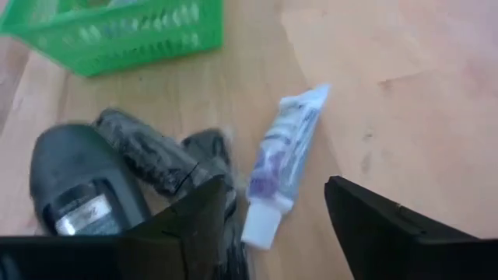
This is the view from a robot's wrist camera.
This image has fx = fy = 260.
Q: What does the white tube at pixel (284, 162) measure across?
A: approx. 1.0 inches
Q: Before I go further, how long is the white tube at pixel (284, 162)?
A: approx. 3.6 inches
